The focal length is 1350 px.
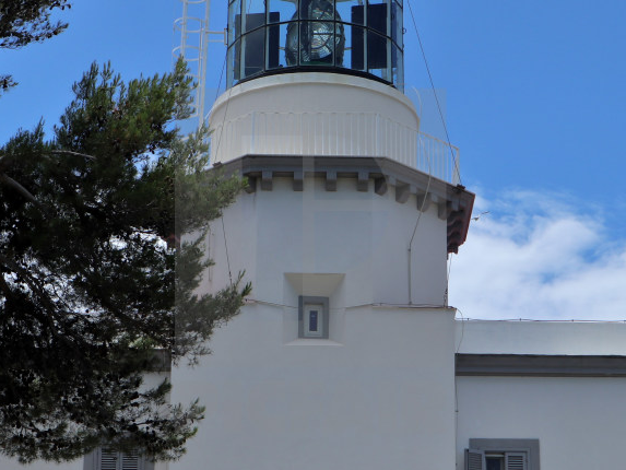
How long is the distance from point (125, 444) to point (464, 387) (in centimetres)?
537

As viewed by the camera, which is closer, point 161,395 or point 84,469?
point 161,395

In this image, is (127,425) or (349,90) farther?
(349,90)

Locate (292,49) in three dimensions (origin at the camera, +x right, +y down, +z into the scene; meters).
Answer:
(-0.26, -2.31, 16.80)

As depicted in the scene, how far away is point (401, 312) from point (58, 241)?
558cm

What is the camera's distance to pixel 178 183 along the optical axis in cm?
1102

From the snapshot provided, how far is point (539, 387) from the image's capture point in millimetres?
16005

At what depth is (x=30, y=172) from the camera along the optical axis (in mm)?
10927

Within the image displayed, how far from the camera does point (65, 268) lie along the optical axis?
11232 mm

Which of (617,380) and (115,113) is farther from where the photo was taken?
(617,380)

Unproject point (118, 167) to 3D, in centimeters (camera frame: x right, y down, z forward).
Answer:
(-154, -53, 1067)

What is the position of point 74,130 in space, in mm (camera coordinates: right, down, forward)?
(-1922, -842, 10889)

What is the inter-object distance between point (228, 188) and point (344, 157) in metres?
4.16

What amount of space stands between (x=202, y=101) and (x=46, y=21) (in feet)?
18.2

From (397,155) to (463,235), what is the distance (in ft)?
5.34

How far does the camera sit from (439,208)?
1658 cm

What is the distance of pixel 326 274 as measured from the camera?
51.6 feet

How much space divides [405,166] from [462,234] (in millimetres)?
1682

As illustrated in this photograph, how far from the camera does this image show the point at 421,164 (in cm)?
1660

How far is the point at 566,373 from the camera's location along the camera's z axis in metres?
16.0

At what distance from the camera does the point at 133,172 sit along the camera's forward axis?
10850 millimetres
